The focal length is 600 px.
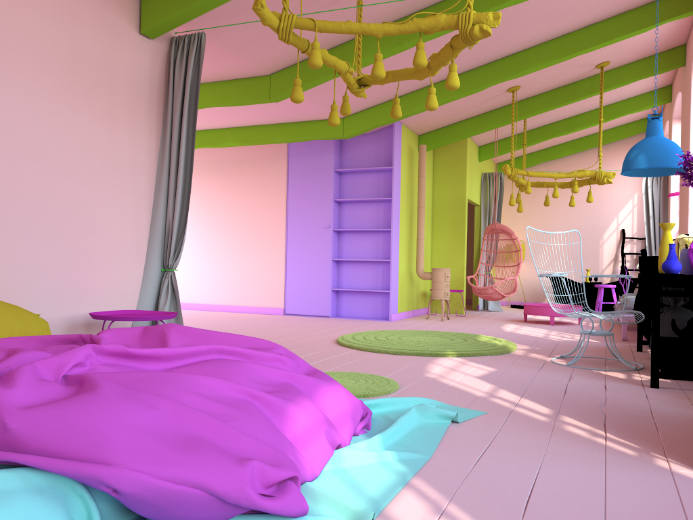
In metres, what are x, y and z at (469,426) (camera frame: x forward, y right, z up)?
(3.12, 0.64, -0.83)

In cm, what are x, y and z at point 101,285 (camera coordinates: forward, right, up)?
(454, -185, -14)

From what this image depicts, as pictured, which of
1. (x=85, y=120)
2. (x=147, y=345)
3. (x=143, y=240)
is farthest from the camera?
(x=143, y=240)

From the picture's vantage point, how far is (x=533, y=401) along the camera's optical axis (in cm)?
374

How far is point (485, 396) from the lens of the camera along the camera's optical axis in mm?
3866

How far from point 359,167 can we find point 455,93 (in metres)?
2.19

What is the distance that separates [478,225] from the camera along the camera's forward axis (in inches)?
476

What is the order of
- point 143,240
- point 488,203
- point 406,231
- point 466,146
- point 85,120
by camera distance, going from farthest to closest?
point 488,203, point 466,146, point 406,231, point 143,240, point 85,120

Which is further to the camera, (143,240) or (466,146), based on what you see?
(466,146)

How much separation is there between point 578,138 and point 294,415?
12316 millimetres

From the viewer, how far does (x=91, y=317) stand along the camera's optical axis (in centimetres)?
445

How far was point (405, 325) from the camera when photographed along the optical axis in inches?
336

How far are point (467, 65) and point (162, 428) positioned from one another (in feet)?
22.6

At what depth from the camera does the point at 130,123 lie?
4785 millimetres

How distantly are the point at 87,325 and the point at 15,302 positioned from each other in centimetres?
63

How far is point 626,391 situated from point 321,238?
237 inches

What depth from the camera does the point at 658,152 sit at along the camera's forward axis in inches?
197

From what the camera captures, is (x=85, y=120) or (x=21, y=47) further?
(x=85, y=120)

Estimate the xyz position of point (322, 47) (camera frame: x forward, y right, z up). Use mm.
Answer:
(6315, -253, 2313)

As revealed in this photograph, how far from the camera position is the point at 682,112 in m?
8.91

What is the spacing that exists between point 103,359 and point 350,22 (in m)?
2.80

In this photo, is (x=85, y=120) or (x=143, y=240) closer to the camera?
(x=85, y=120)

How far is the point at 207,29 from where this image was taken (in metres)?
5.50
